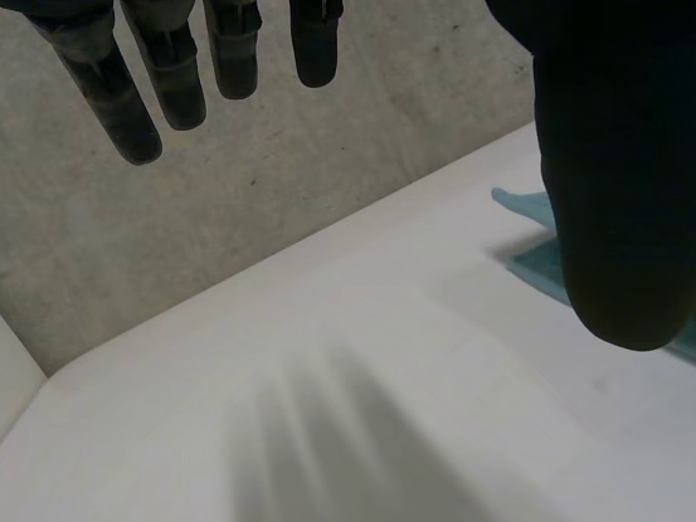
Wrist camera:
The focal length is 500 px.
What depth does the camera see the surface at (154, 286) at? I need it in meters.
about 0.654 m
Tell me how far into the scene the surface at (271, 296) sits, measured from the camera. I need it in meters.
about 0.538 m
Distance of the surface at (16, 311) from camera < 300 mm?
nope
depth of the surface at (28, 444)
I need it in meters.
about 0.440 m
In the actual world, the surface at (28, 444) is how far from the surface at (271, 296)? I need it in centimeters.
about 26.8 cm
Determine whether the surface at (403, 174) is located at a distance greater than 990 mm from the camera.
nope
